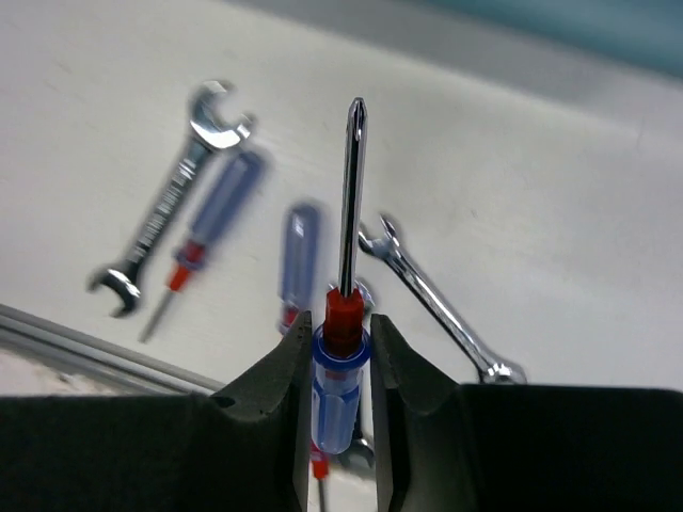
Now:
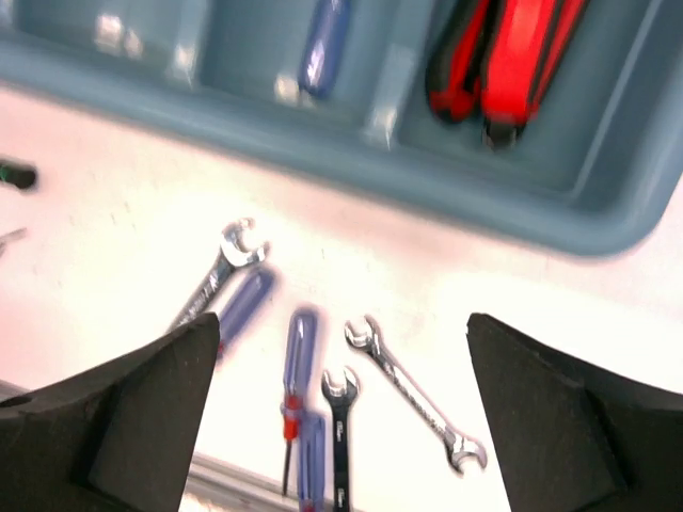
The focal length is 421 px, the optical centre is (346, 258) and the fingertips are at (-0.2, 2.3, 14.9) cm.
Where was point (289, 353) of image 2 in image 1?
[284, 258]
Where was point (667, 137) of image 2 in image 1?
out of view
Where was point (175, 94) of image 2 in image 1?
out of view
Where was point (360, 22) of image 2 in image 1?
out of view
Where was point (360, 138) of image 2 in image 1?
out of view
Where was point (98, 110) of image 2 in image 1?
out of view
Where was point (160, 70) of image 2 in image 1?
out of view
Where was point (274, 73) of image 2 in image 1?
out of view
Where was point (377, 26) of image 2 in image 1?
out of view
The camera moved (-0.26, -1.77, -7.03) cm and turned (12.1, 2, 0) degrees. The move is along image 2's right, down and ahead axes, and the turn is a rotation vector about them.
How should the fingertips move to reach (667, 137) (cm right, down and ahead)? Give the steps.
Same point in image 1: out of view, so can't triangulate
Depth ≈ 18.1 cm
Right of the camera ≈ 14.0 cm
Down from the camera ≈ -5.3 cm
Offset = (right, down, depth) - fingertips = (14.0, -5.3, 18.1) - (-0.2, 2.3, 14.9) = (14.2, -7.6, 3.2) cm
Would closing now pinch that exact spot? no
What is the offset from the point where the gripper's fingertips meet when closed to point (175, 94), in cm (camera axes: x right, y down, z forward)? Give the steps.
Same point in image 1: out of view, so can't triangulate
Depth ≈ 20.9 cm
Right of the camera ≈ -8.6 cm
Down from the camera ≈ -8.3 cm
Offset = (right, down, depth) - fingertips = (-8.6, -8.3, 20.9) - (-0.2, 2.3, 14.9) = (-8.4, -10.6, 6.0) cm
Would closing now pinch that exact spot? no
